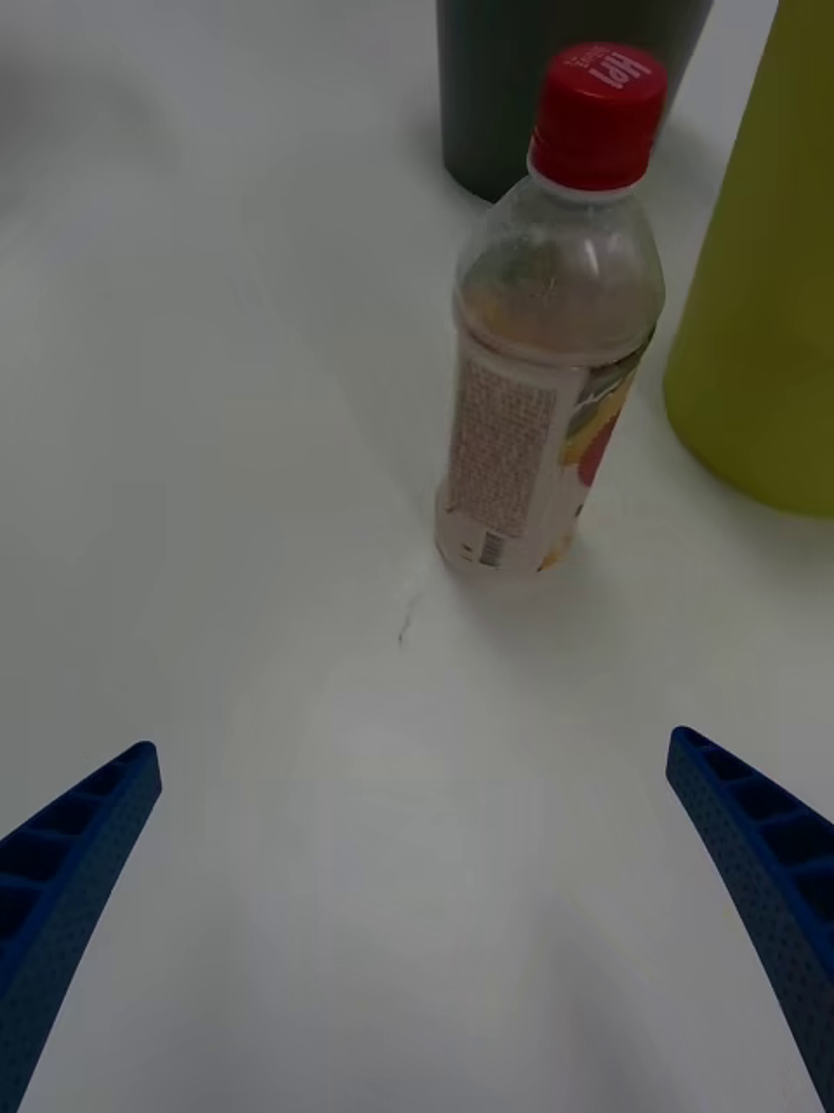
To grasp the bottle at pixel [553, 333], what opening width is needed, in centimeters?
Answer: 6.3 cm
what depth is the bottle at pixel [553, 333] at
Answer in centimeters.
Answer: 19.9 cm
